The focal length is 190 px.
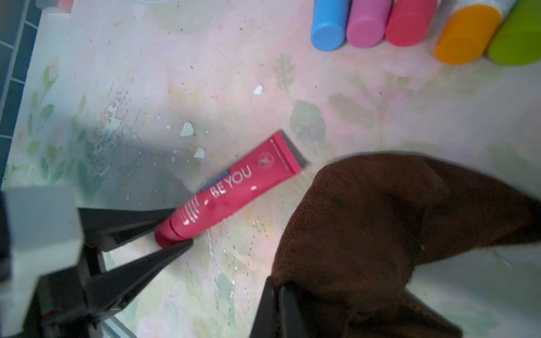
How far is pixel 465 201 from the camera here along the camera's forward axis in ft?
0.410

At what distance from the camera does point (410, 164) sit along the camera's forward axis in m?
0.136

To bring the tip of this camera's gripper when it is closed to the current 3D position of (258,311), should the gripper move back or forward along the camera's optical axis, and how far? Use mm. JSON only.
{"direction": "back", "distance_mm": 24}

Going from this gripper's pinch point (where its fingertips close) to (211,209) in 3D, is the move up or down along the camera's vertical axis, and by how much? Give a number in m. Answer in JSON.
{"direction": "up", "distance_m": 0.020}

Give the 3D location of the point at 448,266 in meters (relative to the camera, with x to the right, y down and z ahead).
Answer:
(0.126, 0.061, 0.135)

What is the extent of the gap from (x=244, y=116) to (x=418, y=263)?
19.1 cm

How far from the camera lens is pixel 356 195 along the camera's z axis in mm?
132

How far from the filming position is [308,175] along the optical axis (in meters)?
0.175

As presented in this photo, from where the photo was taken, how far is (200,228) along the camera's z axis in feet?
0.598

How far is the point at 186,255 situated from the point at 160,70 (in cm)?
23.0

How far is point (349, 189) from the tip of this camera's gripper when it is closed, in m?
0.079

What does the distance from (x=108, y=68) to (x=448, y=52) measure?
1.408 feet

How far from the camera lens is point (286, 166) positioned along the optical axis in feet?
0.563

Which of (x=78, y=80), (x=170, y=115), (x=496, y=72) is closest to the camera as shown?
(x=496, y=72)

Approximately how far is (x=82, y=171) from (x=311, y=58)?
0.382 m

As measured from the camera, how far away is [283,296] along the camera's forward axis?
3.03 inches

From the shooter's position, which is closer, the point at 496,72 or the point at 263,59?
the point at 496,72

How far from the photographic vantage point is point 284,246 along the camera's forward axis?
0.323 feet

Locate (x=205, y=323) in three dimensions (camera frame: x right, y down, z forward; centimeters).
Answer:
(-7.0, 14.9, 20.2)

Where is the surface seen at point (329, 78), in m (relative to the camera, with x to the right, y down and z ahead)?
(0.054, -0.083, 0.177)

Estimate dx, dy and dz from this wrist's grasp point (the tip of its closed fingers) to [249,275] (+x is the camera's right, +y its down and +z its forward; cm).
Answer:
(-2.2, 4.3, 9.4)

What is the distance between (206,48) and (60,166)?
33.5cm

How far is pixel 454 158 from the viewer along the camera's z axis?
0.139 metres

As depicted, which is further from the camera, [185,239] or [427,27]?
[185,239]

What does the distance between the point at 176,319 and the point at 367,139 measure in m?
0.269

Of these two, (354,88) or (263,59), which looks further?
(263,59)

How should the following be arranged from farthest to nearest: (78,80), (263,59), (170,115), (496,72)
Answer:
(78,80) > (170,115) > (263,59) > (496,72)
